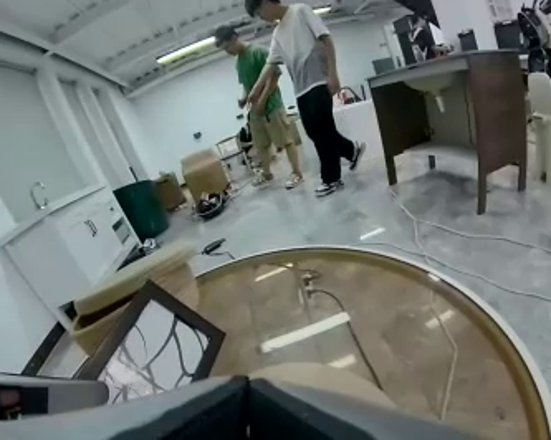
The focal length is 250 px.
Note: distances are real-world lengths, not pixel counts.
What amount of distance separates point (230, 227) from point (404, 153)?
4.850 feet

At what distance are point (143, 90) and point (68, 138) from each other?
235.9 cm

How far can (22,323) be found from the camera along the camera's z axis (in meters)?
1.024

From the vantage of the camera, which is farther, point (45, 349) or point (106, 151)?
point (106, 151)

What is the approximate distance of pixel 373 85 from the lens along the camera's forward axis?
1.550 meters

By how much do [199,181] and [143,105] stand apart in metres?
2.478

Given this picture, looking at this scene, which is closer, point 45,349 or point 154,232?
point 45,349

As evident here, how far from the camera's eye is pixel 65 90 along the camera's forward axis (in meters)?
2.723

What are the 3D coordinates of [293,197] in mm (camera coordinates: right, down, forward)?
(165, -203, 2277)

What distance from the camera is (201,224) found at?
99.81 inches

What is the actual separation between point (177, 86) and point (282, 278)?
517.8 centimetres

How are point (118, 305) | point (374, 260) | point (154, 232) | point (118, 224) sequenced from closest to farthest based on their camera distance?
point (118, 305), point (374, 260), point (118, 224), point (154, 232)

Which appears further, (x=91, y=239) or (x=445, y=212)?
(x=91, y=239)

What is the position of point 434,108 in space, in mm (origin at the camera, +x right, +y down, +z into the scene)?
(1139, -811, 1620)

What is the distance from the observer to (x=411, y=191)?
163.3 cm

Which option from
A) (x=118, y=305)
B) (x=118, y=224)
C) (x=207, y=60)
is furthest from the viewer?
(x=207, y=60)

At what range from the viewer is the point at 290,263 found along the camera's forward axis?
454 millimetres

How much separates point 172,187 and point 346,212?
2898 mm

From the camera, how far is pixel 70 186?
2348 mm

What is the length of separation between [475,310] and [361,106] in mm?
2729

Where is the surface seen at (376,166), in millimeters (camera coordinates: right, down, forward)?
(976, -528, 2380)

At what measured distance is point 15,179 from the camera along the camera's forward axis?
5.041 ft

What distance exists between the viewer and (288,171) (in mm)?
3444
